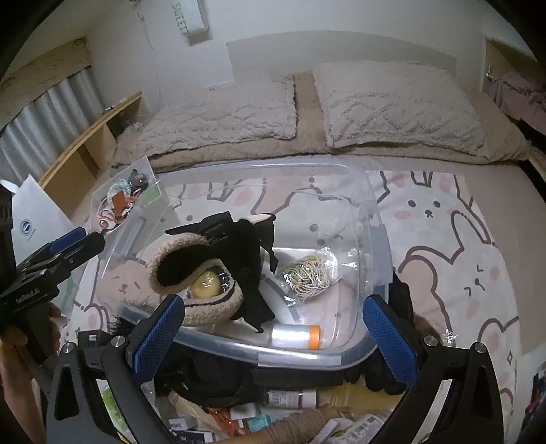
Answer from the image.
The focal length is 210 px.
The bed at (444, 239) lies at a distance from the yellow ball at (205, 285) of about 53.1 cm.
Of pixel (102, 262) and the bed at (444, 239), the one with the larger depth is pixel (102, 262).
Along the optical axis, pixel (134, 82) is offset behind pixel (267, 195) by 20.2 cm.
The vector from pixel (292, 220) to pixel (115, 141) has a length of 93.6 cm.
In camera coordinates, the yellow ball at (205, 285) has a depth of 35.3 cm.
The camera is separated from pixel (223, 205) by 55.9 cm.
